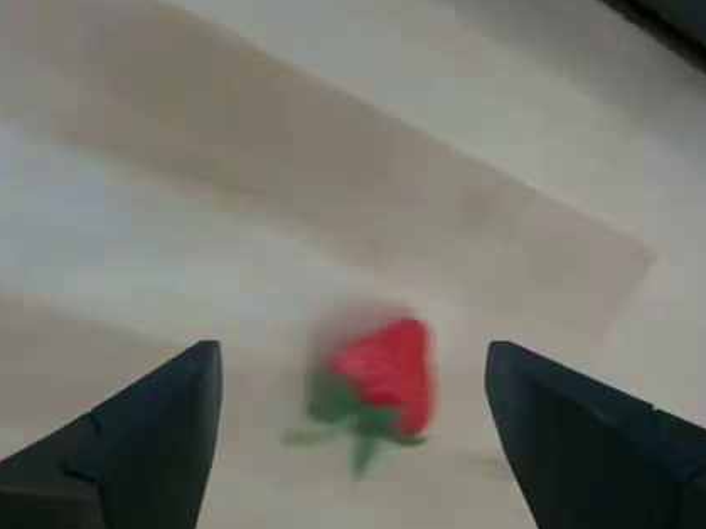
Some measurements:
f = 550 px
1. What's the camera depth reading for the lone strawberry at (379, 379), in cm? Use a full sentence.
The distance between the lens and the lone strawberry at (379, 379) is 15.9 centimeters.
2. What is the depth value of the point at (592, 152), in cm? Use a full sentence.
From the viewpoint of this photo, the point at (592, 152) is 17.1 centimeters away.
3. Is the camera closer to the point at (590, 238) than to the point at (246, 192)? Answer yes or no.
No
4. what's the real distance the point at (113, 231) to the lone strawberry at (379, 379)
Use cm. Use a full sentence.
A straight line from the point at (113, 231) to the lone strawberry at (379, 379) would be 8.5 centimeters long.
